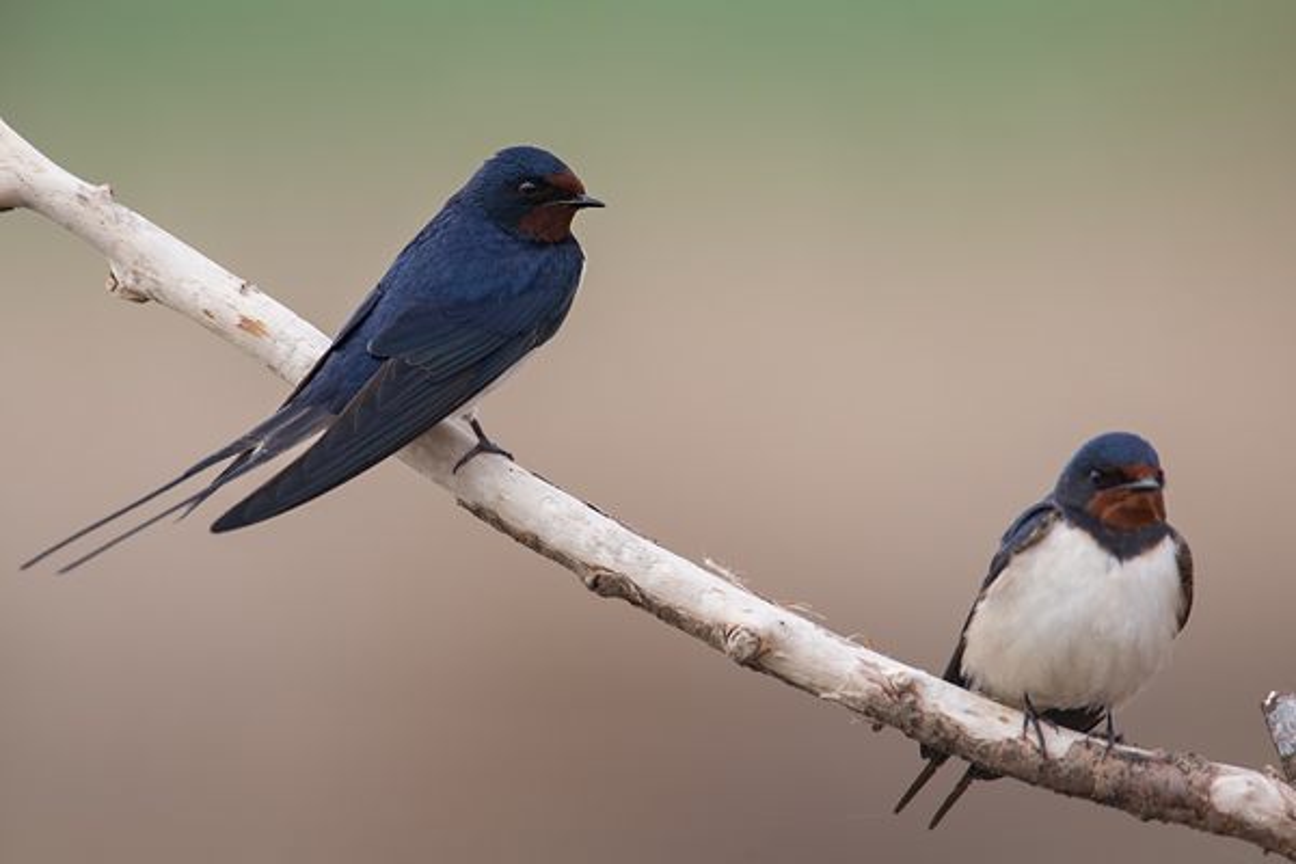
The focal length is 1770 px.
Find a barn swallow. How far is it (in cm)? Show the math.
Location: (417, 342)
Edge pixels: (63, 571), (582, 191)
Size in the image = sqrt((582 - 63)^2 + (571 - 191)^2) = 643 px
Physical size ≈ 15.5 cm
Depth = focal length * physical size / size in the image = 1770 * 15.5 / 643 = 42.7 cm
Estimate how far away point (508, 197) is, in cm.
44.7
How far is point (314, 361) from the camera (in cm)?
43.2
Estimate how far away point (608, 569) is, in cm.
38.8
